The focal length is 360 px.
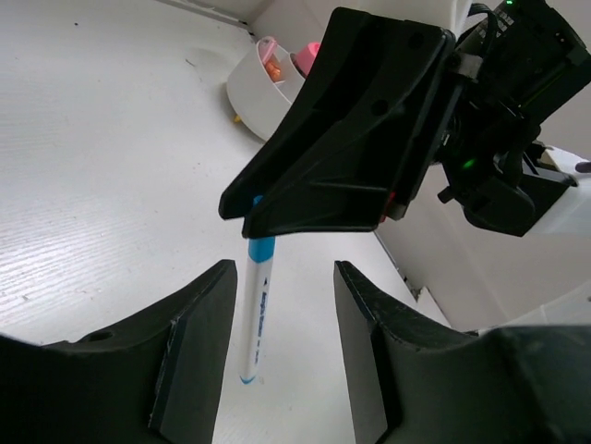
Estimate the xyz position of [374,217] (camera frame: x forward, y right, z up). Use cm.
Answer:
(19.2, 4.0, 0.5)

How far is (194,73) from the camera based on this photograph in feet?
1.795

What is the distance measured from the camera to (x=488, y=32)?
0.207m

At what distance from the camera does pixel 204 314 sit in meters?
0.100

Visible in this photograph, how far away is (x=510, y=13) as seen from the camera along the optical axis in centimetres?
20.2

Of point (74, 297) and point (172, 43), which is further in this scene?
point (172, 43)

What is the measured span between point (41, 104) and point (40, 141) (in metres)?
0.043

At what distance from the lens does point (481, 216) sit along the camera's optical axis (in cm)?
26.4

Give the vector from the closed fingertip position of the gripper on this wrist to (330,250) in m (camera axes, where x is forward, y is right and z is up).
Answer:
(0.459, 0.060, -0.022)

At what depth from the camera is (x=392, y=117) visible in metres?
0.176

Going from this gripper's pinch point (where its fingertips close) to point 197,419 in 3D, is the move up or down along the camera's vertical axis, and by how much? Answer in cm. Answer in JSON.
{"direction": "down", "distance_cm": 3.4}

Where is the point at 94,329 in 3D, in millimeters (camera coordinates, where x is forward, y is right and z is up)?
(281, -159, -80)

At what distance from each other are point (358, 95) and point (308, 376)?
1.153 feet

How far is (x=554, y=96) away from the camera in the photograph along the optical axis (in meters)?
0.225

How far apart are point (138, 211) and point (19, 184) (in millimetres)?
98

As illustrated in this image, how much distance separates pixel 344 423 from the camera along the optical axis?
1.444 feet

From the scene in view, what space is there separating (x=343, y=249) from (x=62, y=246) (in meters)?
0.446

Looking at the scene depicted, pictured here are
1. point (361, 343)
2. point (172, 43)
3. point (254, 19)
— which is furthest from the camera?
point (254, 19)

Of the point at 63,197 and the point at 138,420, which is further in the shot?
the point at 63,197

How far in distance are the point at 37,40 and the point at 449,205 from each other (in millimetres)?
725

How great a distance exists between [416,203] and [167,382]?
0.784 m

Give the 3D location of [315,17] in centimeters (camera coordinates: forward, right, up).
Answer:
(77.8, 3.7, 45.5)

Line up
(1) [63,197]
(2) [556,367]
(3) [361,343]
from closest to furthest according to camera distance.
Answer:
1. (2) [556,367]
2. (3) [361,343]
3. (1) [63,197]

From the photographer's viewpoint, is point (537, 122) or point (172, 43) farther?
point (172, 43)

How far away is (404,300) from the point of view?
2.429 feet

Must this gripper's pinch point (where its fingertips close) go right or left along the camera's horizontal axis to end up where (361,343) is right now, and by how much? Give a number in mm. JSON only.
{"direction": "right", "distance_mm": 21}

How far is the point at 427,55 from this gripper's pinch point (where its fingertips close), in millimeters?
111
